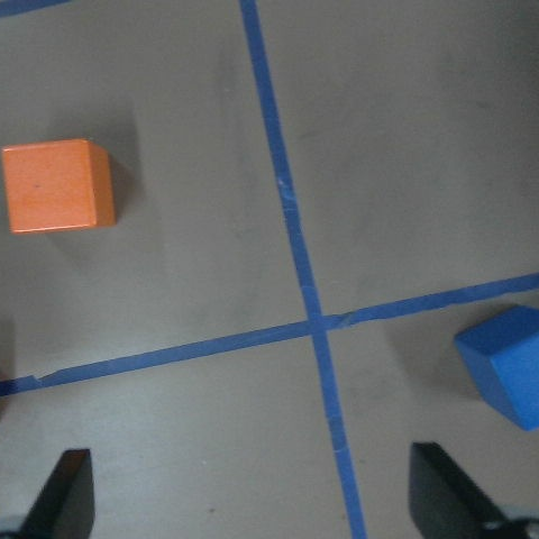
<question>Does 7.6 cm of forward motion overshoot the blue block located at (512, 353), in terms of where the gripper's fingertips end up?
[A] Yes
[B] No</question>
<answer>[B]</answer>
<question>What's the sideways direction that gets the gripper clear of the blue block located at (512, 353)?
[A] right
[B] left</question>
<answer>[B]</answer>
